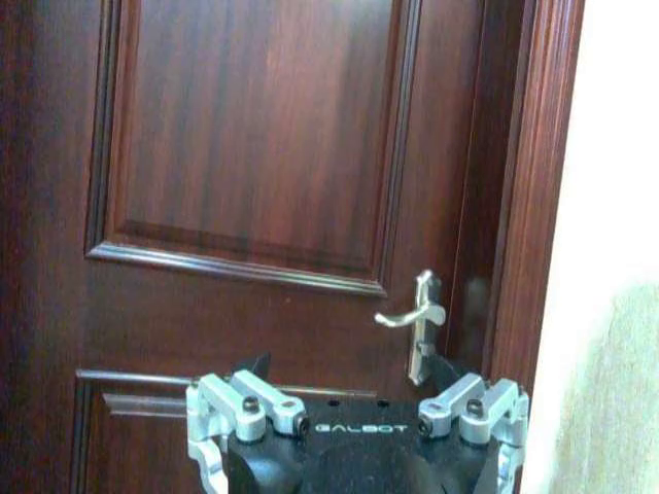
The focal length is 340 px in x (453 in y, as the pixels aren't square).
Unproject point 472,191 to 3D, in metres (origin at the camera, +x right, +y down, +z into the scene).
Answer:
(0.220, -0.068, 0.537)

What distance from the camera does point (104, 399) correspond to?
1.542 feet

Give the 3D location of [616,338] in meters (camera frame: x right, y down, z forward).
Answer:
(0.445, 0.107, 0.528)

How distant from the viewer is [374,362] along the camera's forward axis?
1.796ft

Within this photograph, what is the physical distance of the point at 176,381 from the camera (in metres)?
0.488

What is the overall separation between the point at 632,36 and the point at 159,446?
0.842m

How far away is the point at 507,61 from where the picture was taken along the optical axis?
49.5 cm

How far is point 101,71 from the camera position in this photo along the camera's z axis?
17.74 inches

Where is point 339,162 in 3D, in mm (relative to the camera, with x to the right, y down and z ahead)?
(6, -101, 524)

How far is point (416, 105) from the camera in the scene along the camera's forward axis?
54.4cm

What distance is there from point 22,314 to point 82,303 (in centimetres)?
7.2

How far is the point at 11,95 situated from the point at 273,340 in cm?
41.7

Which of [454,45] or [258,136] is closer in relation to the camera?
[258,136]

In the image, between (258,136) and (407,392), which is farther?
(407,392)

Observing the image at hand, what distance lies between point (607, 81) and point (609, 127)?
5.0 centimetres

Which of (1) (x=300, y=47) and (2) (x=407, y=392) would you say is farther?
(2) (x=407, y=392)

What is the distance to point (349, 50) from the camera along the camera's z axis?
51.8 cm

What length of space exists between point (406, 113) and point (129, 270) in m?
0.451

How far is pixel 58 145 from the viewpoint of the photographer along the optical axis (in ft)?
1.457

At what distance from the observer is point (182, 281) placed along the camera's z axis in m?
0.483

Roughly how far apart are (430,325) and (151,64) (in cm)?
50.7
